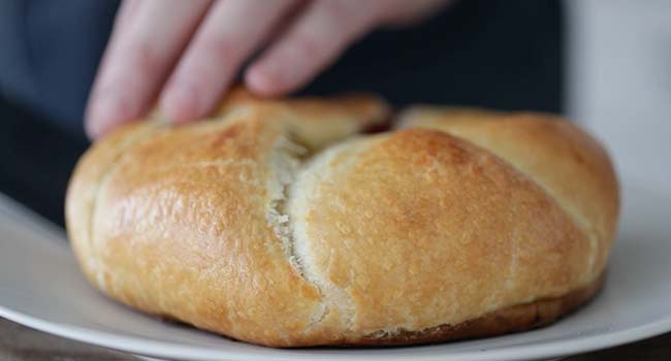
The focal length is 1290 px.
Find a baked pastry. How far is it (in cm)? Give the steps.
Location: (347, 222)
Edges: (70, 218), (615, 222)
Size in the image = √((615 - 70)² + (222 - 218)²) = 545 px
Physical size ≈ 15.5 cm
Distance = focal length × physical size / size in the image = 1290 × 15.5 / 545 = 36.7 cm
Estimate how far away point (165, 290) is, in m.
0.367
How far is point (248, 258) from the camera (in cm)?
35.5
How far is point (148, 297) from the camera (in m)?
0.375
